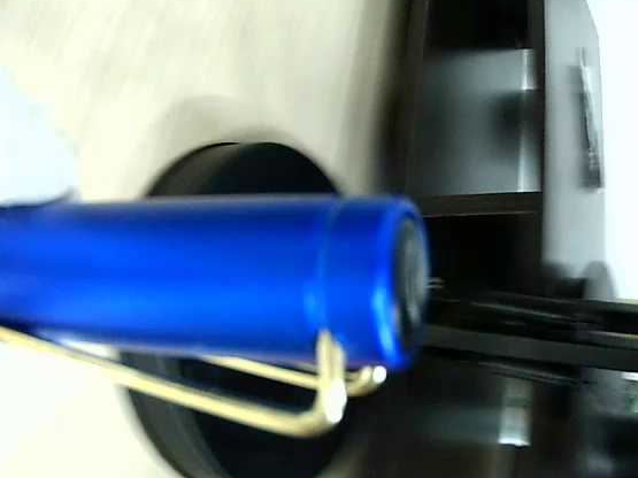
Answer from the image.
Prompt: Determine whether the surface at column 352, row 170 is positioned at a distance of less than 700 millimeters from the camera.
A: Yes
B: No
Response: A

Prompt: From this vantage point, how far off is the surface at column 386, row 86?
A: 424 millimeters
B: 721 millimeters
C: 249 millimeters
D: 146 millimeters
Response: A

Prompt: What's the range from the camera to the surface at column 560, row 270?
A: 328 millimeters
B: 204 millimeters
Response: A

